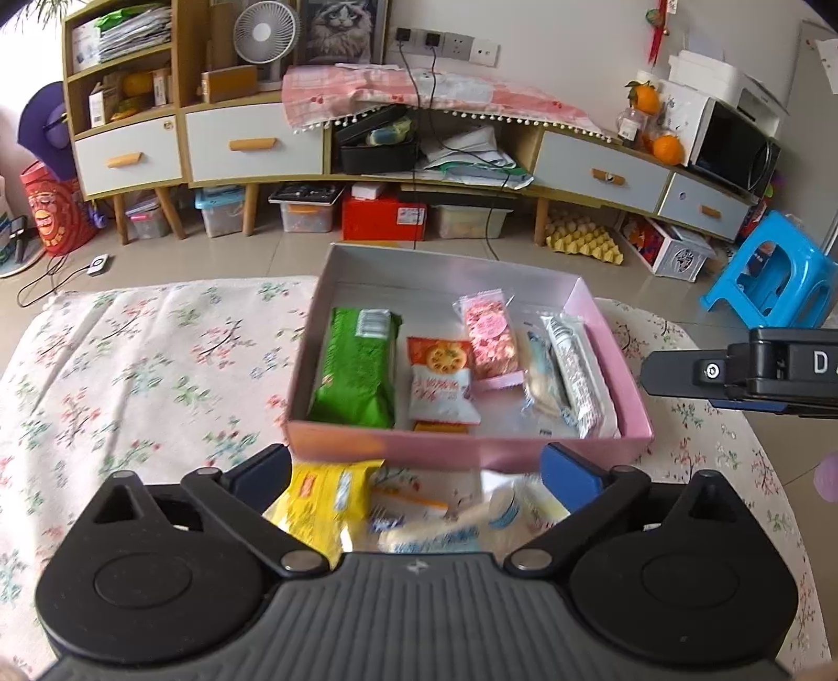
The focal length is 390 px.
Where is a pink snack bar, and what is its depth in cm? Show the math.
Location: (484, 310)
Endpoints: (470, 344), (514, 336)
Apparent size = sqrt((514 - 470)^2 + (344 - 336)^2) = 45 px
True size: about 3.5 cm
Depth = focal length * true size / apparent size = 390 * 3.5 / 45 = 30.3 cm
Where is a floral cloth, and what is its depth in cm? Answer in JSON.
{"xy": [158, 381], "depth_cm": 26.5}
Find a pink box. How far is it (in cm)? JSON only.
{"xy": [417, 284], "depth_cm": 37.6}
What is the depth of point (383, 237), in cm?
104.9
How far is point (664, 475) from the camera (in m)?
0.266
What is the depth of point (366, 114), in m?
0.797
